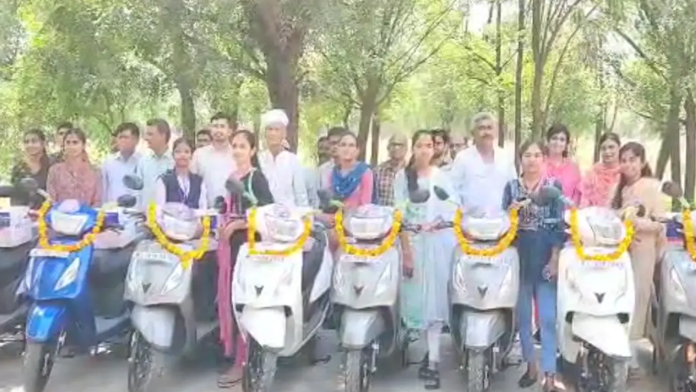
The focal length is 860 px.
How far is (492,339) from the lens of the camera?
433 cm

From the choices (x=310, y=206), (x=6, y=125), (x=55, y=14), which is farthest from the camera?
(x=6, y=125)

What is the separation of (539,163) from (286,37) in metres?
3.23

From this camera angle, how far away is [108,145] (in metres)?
12.4

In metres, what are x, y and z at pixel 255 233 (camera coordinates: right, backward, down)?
(-0.49, -4.53, 0.20)

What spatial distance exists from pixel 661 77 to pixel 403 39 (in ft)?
14.7

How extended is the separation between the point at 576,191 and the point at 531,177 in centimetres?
84

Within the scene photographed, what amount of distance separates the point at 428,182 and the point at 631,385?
1.66 m

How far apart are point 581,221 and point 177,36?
3705 millimetres

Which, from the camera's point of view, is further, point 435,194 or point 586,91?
point 586,91

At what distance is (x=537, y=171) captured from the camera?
464cm

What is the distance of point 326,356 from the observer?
5.52 metres

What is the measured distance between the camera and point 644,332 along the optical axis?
198 inches

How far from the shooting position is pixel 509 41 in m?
15.7

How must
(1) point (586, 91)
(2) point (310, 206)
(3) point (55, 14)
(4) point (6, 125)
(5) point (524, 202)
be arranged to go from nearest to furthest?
(5) point (524, 202) → (2) point (310, 206) → (3) point (55, 14) → (4) point (6, 125) → (1) point (586, 91)

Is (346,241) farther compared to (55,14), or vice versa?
(55,14)

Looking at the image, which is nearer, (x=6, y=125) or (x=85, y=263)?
(x=85, y=263)

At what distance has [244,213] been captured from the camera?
4.79m

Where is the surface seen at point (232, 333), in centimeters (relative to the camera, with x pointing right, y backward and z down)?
(-66, -490, 78)

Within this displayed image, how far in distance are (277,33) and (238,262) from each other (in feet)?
10.5

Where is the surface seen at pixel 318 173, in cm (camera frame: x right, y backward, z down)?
(-21, -603, -16)

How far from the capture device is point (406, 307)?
199 inches

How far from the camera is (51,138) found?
32.6 feet
